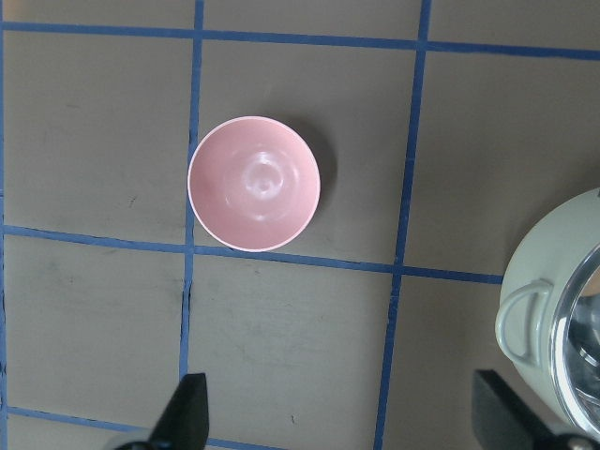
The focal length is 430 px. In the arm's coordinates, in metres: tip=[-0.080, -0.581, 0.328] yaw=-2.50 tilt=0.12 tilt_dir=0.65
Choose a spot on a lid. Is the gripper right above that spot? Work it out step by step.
Lid: pixel (579, 323)
Spot straight below the gripper: (348, 246)
Offset right in the picture ~ 0.228 m
Offset up in the picture ~ -0.071 m
Picture right, in the arm's axes = (cos(yaw), sin(yaw)) = (cos(-2.50), sin(-2.50)) = (-0.801, -0.598)
Picture up, in the arm's axes = (-sin(yaw), cos(yaw)) = (0.598, -0.801)
Move = offset right * picture right + offset up * picture up = 0.228 * (-0.801, -0.598) + (-0.071) * (0.598, -0.801) = (-0.225, -0.079) m
Goal = tip + move = (-0.080, -0.581) + (-0.225, -0.079) = (-0.305, -0.660) m
Length of the move = sqrt((-0.225)**2 + (-0.079)**2) = 0.238 m
Lined up (within 0.02 m)? 0.238 >= 0.02, so no
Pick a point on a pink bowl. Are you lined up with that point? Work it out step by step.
Pink bowl: pixel (253, 175)
Spot straight below the gripper: (348, 246)
Offset right in the picture ~ -0.104 m
Offset up in the picture ~ 0.080 m
Picture right, in the arm's axes = (cos(yaw), sin(yaw)) = (cos(-2.50), sin(-2.50)) = (-0.801, -0.598)
Picture up, in the arm's axes = (-sin(yaw), cos(yaw)) = (0.598, -0.801)
Move = offset right * picture right + offset up * picture up = -0.104 * (-0.801, -0.598) + 0.080 * (0.598, -0.801) = (0.131, -0.002) m
Goal = tip + move = (-0.080, -0.581) + (0.131, -0.002) = (0.051, -0.583) m
Length of the move = sqrt(0.131**2 + (-0.002)**2) = 0.131 m
Lined up (within 0.02 m)? 0.131 >= 0.02, so no
